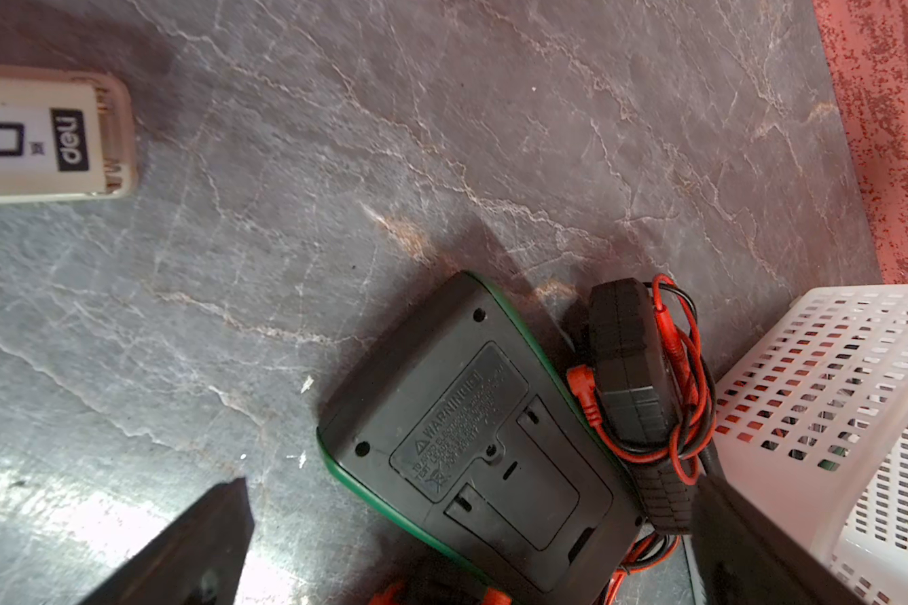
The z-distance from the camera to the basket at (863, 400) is 0.243 m.
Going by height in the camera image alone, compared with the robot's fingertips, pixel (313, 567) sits lower.
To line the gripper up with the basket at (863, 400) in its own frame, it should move 0.211 m to the right and 0.092 m down.
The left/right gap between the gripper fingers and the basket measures 0.211 m to the right.
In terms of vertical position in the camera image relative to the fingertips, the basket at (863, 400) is further up.
